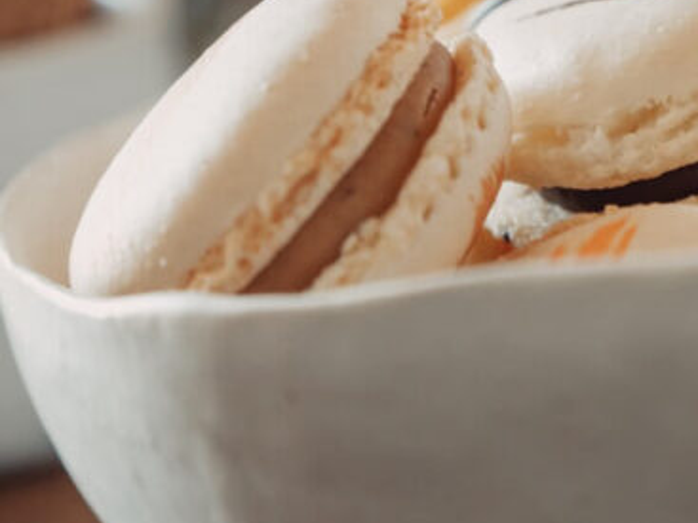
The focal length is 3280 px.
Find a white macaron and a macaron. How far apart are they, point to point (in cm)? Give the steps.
White macaron: pixel (303, 154), depth: about 29.1 cm
Macaron: pixel (687, 52), depth: about 31.6 cm
Gap in the image plane: about 3.5 cm
Depth gap = 31.6 - 29.1 = 2.5 cm
Distance = sqrt(gap in the image plane^2 + depth gap^2) = sqrt(3.5^2 + 2.5^2) = 4.3 cm
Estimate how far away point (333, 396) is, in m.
0.269
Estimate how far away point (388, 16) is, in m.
0.303
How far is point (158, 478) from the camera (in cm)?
28.2
